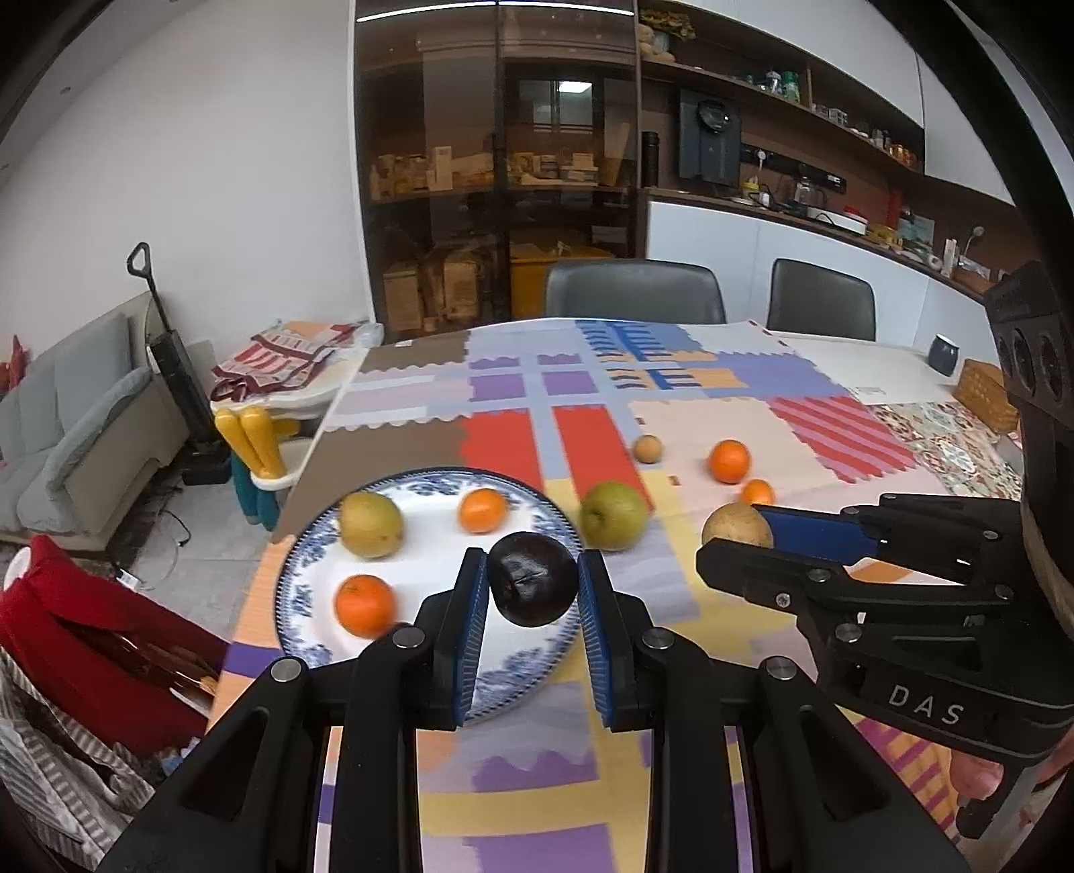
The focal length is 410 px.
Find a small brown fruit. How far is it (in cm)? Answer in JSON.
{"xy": [648, 448], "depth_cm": 35.9}
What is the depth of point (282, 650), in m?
0.200
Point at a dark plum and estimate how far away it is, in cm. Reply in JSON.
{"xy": [532, 588], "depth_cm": 10.8}
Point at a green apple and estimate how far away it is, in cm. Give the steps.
Pixel: (613, 516)
Opposite edges: (578, 510), (647, 524)
Size in pixels = √((647 - 578)² + (524 - 510)²) = 70 px
True size ≈ 4.8 cm
Distance = focal length × true size / size in pixels = 410 × 4.8 / 70 = 28.1 cm
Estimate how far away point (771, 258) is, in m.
1.069
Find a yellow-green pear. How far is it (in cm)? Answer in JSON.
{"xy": [370, 524], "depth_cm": 25.6}
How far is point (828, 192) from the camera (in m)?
1.226
